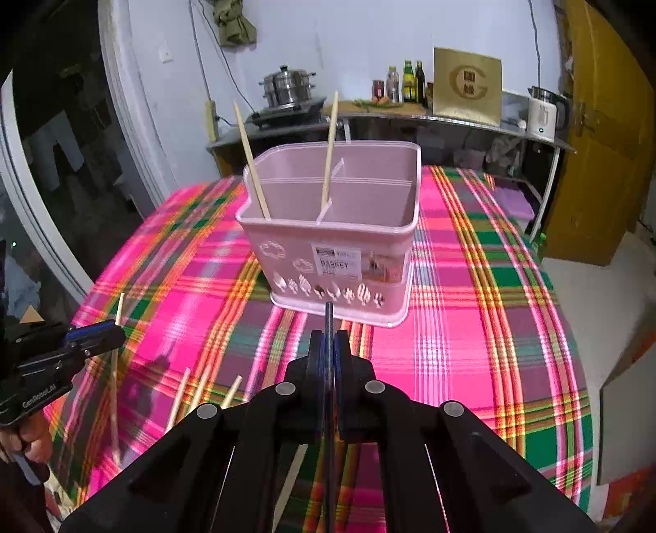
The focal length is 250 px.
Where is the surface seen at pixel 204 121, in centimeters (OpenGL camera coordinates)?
(-63.9, 80.6, -103.1)

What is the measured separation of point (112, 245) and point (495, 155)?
3276 millimetres

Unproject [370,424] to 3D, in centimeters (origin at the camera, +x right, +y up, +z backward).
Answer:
(1.3, -4.4, -6.5)

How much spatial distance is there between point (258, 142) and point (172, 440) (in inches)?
56.29

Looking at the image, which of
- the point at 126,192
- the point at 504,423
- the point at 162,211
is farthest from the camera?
the point at 126,192

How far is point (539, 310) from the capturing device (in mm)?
202

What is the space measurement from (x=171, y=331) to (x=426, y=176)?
500 mm

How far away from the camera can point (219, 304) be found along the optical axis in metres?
0.28

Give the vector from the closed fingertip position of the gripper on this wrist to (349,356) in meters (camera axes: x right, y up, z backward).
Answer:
(0.008, 0.005, 0.034)

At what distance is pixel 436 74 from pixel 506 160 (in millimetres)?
677

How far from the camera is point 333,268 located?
0.20 metres

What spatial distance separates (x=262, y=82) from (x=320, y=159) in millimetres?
1220

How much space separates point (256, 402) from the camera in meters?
0.07

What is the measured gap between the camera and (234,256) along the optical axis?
0.34m

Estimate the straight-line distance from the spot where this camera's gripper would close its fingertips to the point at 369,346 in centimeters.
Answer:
10.2

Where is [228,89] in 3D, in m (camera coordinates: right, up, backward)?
(-0.574, 1.088, -1.099)

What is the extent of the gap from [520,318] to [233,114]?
161.3 cm

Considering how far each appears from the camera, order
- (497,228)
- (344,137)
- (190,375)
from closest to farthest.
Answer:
(190,375)
(497,228)
(344,137)

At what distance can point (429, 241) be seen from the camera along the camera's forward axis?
30.8 cm

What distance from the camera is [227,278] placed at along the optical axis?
311 mm

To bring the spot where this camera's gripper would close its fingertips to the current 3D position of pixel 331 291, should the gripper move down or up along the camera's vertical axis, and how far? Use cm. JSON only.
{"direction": "up", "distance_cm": 2.2}

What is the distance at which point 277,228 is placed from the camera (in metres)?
0.19

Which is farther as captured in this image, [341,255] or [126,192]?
[126,192]

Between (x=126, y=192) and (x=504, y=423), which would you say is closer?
(x=504, y=423)

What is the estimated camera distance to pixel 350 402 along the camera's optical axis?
0.07 meters

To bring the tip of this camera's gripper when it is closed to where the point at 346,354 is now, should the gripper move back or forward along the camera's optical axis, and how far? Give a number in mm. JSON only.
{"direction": "back", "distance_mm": 32}

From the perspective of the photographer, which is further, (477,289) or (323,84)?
(323,84)
